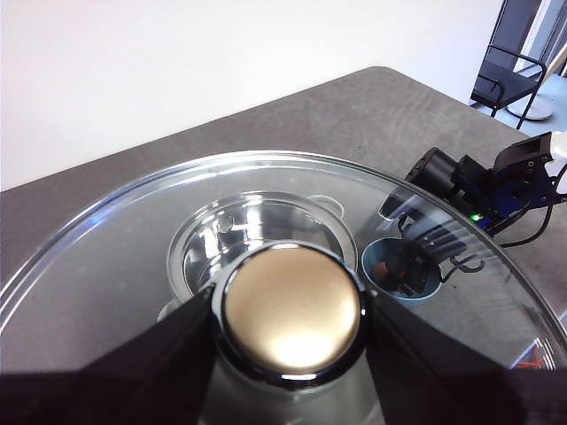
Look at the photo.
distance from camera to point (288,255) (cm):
11.6
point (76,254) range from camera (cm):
19.1
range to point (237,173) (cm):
21.8
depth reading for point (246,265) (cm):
11.4
